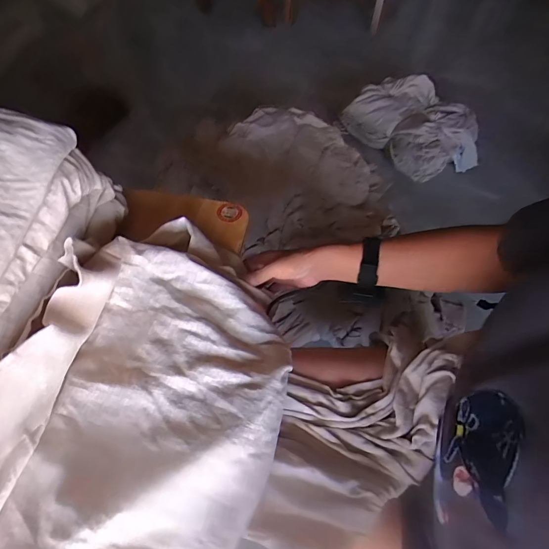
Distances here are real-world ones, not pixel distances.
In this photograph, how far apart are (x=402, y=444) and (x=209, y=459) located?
0.221 meters

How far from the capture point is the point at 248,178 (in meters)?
0.948

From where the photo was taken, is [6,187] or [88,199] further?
[88,199]

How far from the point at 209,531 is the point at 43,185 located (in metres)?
0.399

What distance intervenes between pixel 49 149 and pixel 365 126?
3.557 feet

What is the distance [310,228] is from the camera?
0.939m

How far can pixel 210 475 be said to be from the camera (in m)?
0.347

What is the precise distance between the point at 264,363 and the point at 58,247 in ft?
0.954

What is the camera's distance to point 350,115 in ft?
4.149

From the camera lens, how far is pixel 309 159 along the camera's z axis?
0.940 m

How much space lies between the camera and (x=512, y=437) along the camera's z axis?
234 mm

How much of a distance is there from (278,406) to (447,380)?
7.77 inches

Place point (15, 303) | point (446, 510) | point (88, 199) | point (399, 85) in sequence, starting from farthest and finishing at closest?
point (399, 85), point (88, 199), point (15, 303), point (446, 510)

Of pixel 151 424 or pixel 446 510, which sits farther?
pixel 151 424

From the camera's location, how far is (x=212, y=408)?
38.4 cm

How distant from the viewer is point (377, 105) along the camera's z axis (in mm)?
1219

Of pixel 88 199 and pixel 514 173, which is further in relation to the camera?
pixel 514 173

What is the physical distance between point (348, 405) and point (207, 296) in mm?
220

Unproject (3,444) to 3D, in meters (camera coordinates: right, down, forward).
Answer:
(-0.259, 0.162, 0.348)

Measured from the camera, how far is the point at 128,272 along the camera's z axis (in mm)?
470

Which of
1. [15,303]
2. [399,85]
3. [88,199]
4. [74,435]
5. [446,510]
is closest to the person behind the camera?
[446,510]

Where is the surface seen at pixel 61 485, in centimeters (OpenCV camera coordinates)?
(-19.4, 19.2, 33.2)

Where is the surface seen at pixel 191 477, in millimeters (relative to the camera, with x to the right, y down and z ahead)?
(-77, 189, 341)
